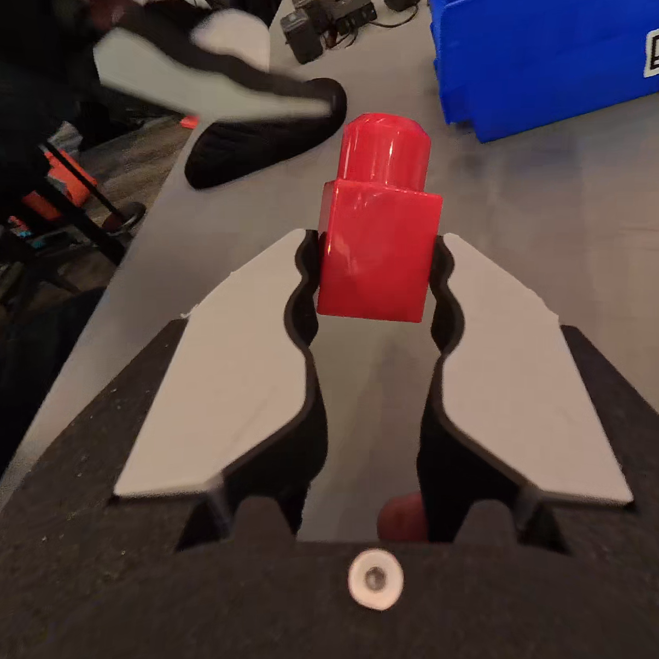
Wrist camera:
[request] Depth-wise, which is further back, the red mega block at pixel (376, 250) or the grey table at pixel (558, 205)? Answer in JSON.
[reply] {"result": "grey table"}
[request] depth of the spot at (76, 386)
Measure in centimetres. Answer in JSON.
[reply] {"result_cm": 34.7}
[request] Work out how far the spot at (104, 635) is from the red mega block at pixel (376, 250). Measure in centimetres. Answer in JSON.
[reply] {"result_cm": 9.4}
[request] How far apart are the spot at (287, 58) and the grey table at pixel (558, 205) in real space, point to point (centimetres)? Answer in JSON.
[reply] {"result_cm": 66.7}
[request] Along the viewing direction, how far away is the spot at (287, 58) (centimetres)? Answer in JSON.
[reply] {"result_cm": 72.9}
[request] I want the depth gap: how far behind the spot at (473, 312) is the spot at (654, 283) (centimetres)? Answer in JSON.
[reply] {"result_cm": 10.1}
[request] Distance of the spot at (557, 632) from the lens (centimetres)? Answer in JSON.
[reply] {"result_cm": 4.8}
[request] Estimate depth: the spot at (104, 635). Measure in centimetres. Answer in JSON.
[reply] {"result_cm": 5.1}
